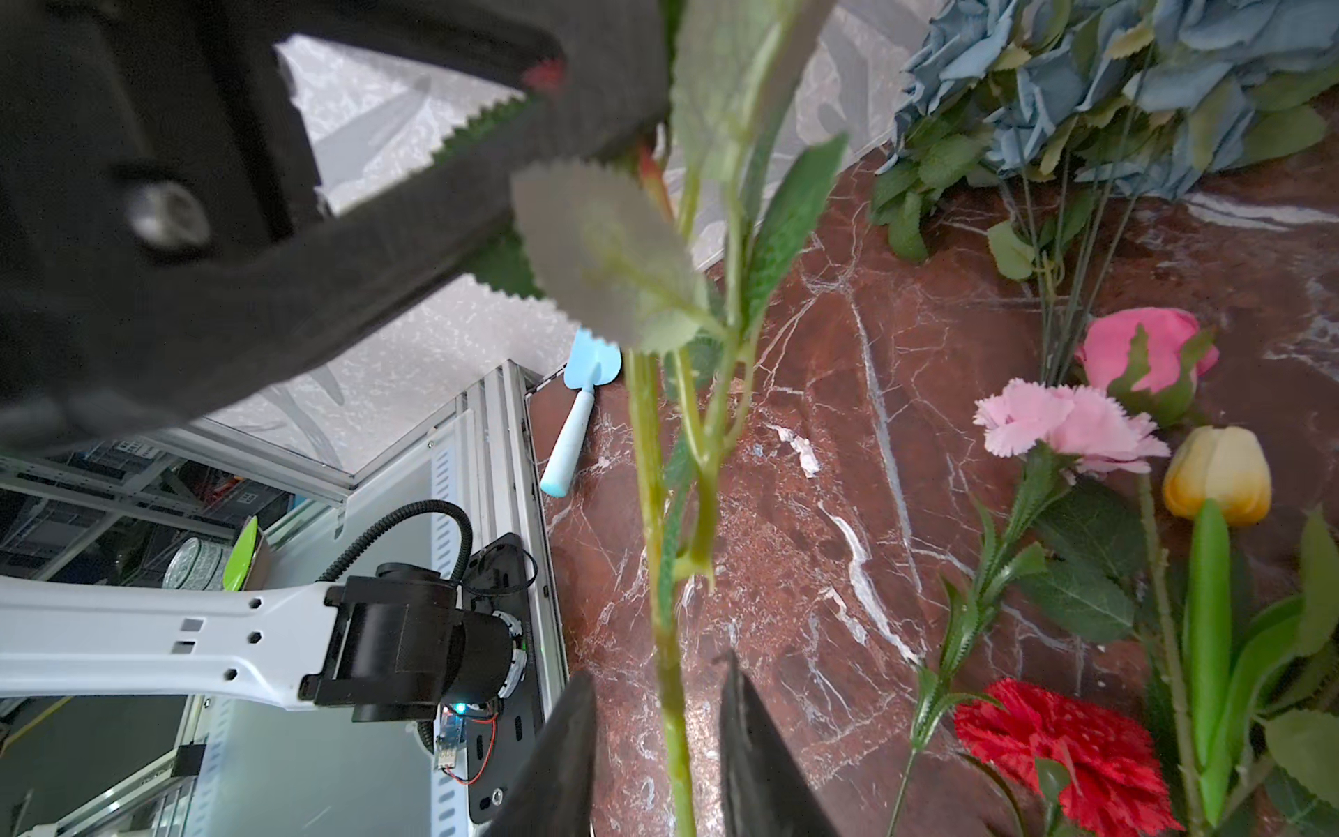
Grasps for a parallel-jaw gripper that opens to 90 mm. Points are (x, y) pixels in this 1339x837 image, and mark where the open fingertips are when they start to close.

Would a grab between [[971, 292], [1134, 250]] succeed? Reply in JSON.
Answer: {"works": false, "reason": "blocked"}

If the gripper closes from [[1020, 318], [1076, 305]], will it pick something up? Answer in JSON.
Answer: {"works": true}

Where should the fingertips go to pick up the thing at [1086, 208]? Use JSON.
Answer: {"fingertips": [[991, 319], [1104, 285]]}

